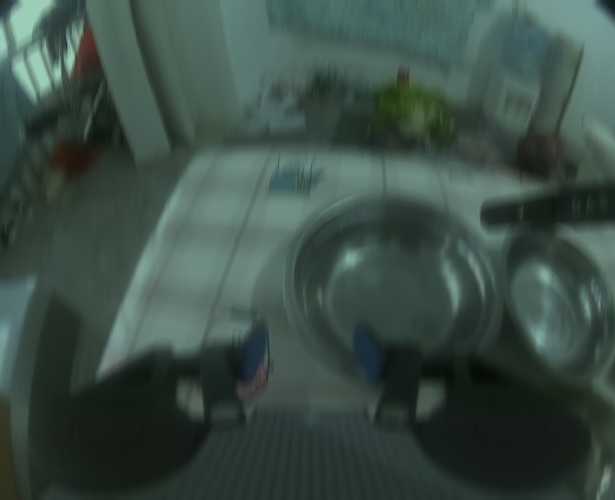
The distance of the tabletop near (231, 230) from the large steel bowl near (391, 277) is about 17 centimetres.
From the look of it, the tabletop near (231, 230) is 29 centimetres from the camera.
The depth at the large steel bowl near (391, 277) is 23 centimetres.
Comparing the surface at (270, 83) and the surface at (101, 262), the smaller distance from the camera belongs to the surface at (101, 262).
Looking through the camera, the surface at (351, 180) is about 32 centimetres away.
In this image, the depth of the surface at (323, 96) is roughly 151 centimetres.
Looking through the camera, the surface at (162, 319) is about 23 centimetres away.
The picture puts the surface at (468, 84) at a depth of 139 centimetres.
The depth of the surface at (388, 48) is 135 centimetres.
